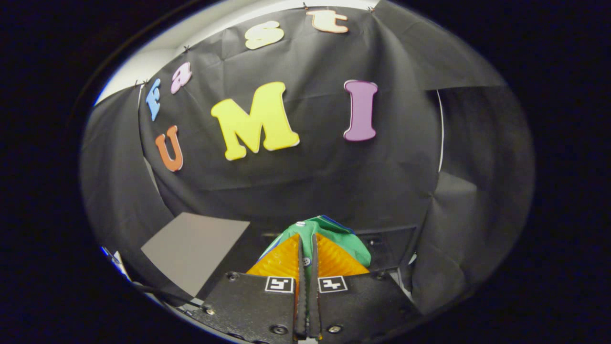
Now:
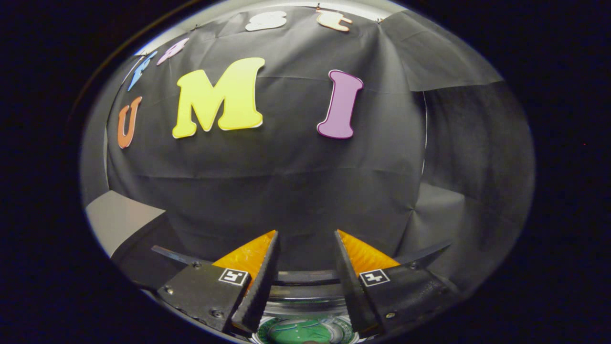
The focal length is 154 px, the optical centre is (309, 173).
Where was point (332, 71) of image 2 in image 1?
[347, 83]
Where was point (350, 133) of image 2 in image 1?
[373, 133]
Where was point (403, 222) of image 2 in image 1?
[425, 207]
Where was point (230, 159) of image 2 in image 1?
[279, 169]
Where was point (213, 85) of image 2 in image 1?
[247, 113]
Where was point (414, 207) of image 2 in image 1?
[433, 194]
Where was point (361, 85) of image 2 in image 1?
[375, 89]
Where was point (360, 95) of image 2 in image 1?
[376, 99]
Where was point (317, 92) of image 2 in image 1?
[338, 104]
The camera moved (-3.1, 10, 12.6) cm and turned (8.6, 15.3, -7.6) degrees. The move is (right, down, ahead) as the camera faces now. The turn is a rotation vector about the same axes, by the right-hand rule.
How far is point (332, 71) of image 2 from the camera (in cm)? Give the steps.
In image 1: (347, 83)
Lens distortion: too large to triangulate
Depth by eye ≈ 41.8 cm
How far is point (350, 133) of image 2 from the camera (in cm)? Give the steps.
In image 1: (373, 133)
Lens distortion: too large to triangulate
Depth by eye ≈ 51.8 cm
